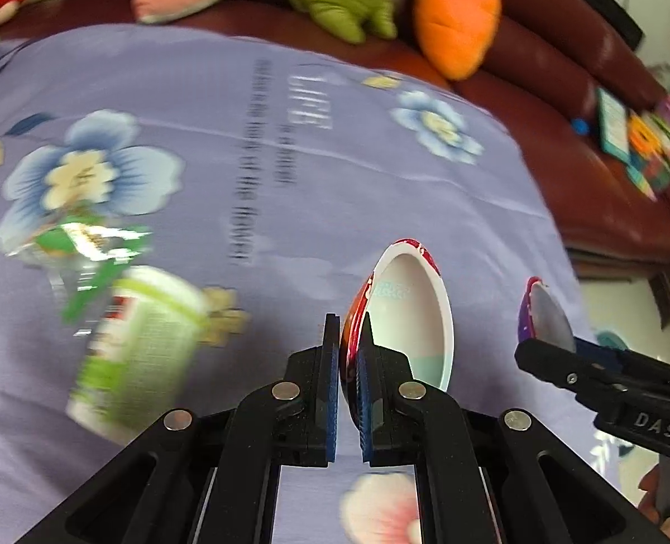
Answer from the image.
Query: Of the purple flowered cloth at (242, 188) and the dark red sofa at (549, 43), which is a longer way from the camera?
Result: dark red sofa
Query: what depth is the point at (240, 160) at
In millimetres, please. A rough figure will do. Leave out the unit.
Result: 271
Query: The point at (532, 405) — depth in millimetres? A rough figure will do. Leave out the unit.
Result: 246
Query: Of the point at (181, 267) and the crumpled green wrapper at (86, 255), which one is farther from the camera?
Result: point at (181, 267)
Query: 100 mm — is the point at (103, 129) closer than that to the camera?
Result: Nope.
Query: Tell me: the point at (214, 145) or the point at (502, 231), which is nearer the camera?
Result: point at (214, 145)
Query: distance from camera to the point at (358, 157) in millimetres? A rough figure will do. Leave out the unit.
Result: 321
